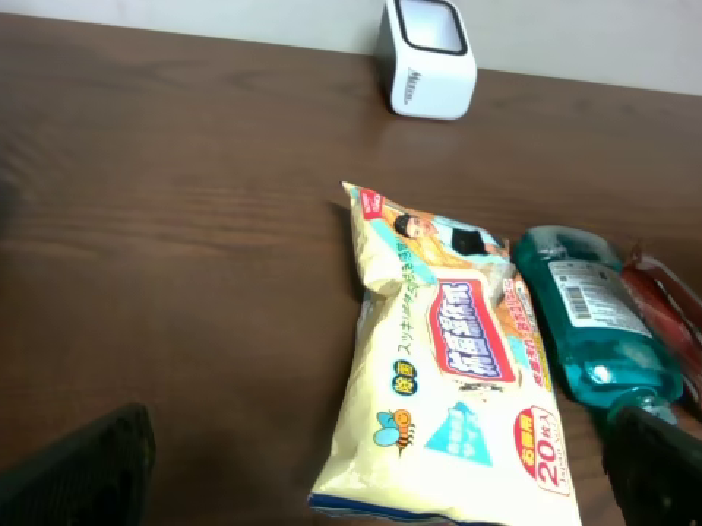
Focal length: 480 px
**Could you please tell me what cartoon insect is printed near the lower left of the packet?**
A bee

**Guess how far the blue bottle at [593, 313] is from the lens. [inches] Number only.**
10.9

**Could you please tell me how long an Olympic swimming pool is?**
50 metres

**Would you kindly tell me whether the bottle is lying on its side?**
Yes, the bottle is lying on its side.

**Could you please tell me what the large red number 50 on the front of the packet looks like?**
The large red number on the packet is actually 20, not 50.

